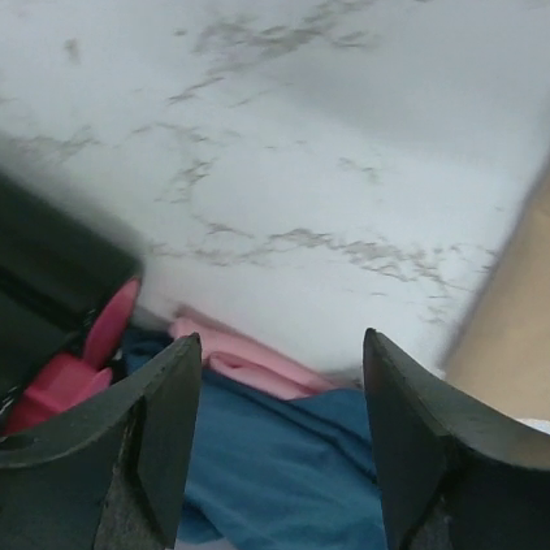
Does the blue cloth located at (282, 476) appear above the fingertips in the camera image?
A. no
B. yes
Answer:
A
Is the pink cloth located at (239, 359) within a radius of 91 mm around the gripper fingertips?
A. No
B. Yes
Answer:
A
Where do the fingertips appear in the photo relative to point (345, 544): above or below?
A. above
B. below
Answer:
A
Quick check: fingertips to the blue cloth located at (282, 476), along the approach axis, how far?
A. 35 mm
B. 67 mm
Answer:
A
